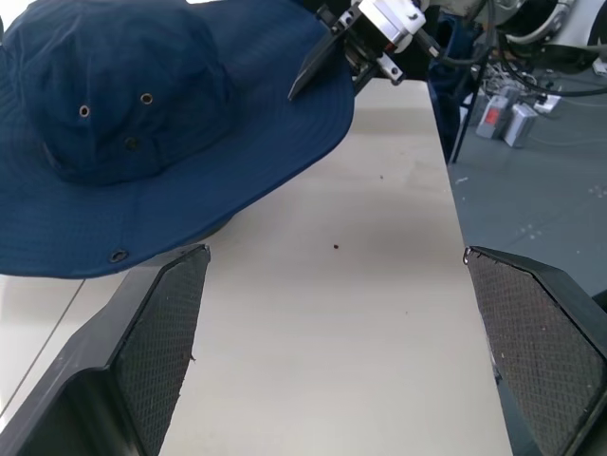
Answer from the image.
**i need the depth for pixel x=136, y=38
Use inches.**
9.8

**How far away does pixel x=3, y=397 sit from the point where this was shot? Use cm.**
27.7

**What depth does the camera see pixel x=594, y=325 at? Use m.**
0.062

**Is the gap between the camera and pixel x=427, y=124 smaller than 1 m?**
yes

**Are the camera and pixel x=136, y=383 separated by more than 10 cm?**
no

